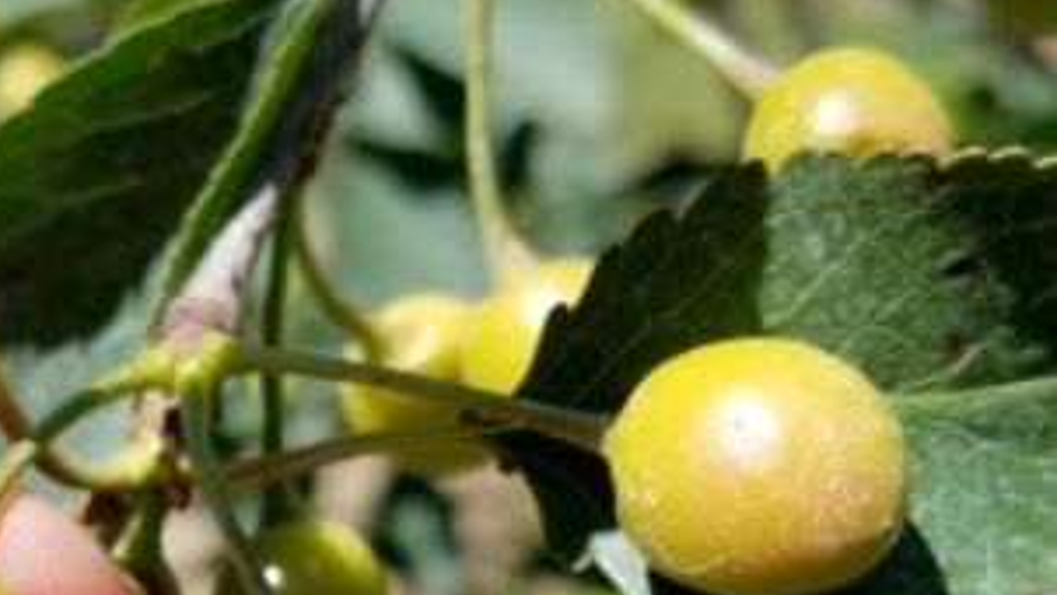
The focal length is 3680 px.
With the green unripe cherry located at (761, 470) set to zero depth, the surface at (120, 316) sits at 3.8 cm.
The depth of the surface at (1027, 561) is 18.6 cm.
From where the picture was taken, the surface at (103, 204) is about 21.5 cm away.
The estimated depth of the surface at (719, 253) from the camera is 19.2 cm.
The actual distance between the green unripe cherry located at (761, 470) and the surface at (120, 316) is close to 5.0 cm.
